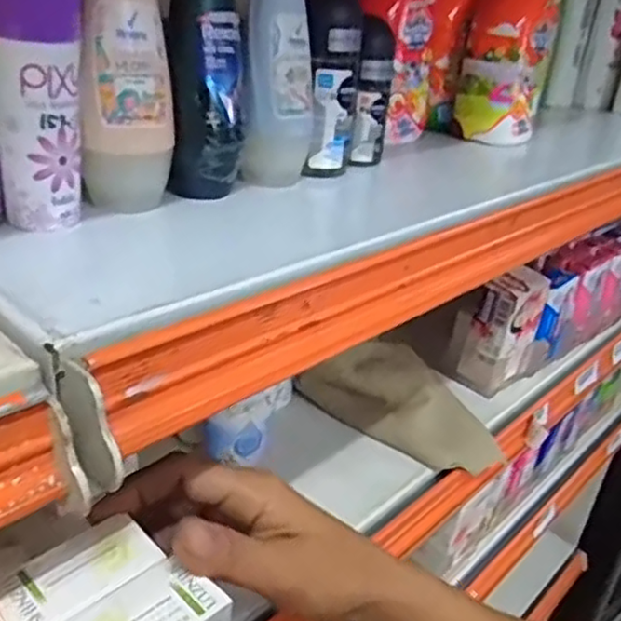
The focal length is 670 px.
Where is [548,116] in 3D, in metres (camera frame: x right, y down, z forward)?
(0.282, -0.229, 0.796)

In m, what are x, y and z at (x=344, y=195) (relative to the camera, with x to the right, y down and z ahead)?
(0.022, -0.074, 0.428)

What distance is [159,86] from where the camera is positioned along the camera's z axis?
29.6 centimetres

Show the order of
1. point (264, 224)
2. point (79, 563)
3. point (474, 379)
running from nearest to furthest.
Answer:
point (79, 563)
point (264, 224)
point (474, 379)

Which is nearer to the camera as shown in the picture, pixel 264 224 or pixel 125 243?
pixel 125 243

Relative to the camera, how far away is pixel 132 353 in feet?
0.710

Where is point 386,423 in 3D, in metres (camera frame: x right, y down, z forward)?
(0.058, 0.086, 0.505)

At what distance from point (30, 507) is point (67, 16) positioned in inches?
7.14

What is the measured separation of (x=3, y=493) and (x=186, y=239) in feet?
0.583

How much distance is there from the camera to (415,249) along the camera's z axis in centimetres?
33.6

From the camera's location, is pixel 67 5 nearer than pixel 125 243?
Yes

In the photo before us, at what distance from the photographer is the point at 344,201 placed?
1.402 feet

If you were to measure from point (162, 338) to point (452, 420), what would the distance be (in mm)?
335

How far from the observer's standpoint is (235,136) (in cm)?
33.4

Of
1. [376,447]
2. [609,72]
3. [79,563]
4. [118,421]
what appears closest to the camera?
[118,421]

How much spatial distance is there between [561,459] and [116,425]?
73.7 centimetres

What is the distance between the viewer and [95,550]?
10.21 inches

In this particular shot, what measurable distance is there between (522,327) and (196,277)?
327mm

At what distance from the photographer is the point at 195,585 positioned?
0.829 feet

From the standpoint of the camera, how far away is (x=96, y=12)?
0.277m

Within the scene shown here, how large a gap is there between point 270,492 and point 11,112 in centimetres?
18.9

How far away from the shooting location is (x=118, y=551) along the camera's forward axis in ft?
0.852

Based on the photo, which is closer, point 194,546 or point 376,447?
point 194,546
